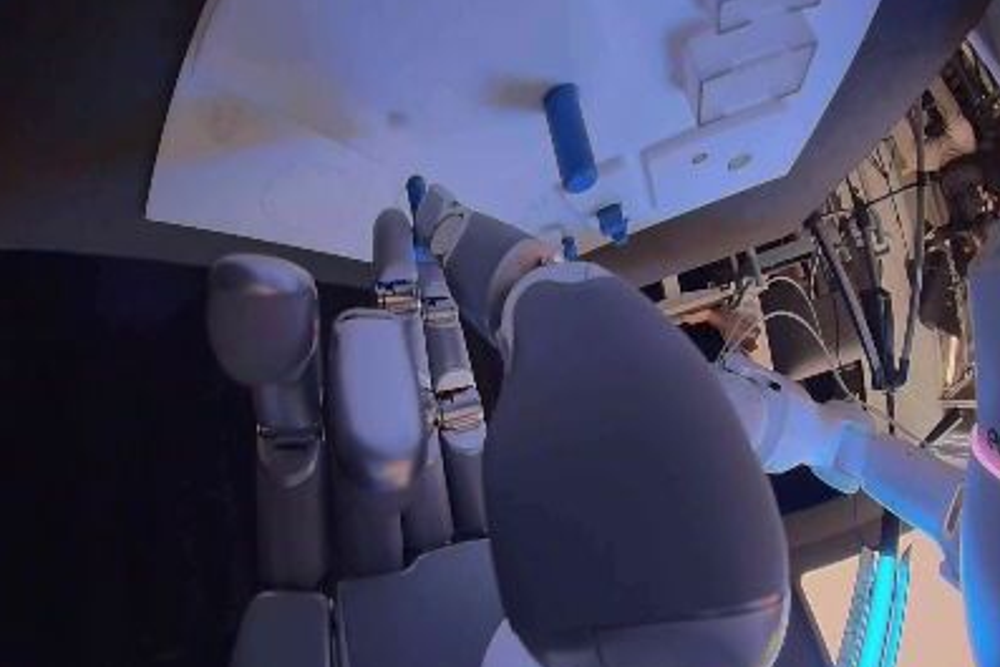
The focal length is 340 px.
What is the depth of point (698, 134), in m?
0.20
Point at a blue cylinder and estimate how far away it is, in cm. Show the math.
Pixel: (575, 162)
Edge pixels: (558, 88), (582, 190)
Size in pixels = √((582 - 558)² + (190 - 88)²) = 105 px
Physical size ≈ 4.0 cm
Distance = focal length · physical size / size in pixels = 340 · 4.0 / 105 = 13.0 cm
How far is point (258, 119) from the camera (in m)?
0.11
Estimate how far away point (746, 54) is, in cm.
11.6
